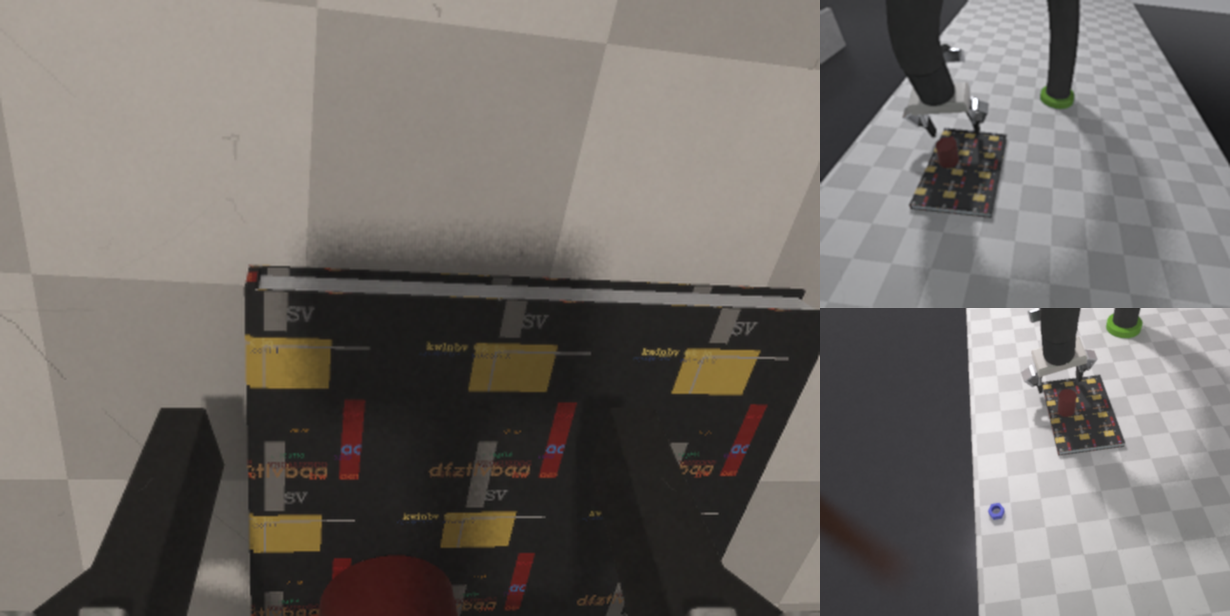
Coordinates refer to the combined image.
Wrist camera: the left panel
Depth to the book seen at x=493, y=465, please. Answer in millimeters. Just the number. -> 155
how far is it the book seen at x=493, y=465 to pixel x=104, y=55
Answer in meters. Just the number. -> 0.120
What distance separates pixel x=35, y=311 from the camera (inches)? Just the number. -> 5.3
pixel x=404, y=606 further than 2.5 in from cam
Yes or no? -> yes
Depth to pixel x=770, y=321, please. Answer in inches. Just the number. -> 5.7
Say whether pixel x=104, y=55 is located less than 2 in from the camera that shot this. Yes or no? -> no
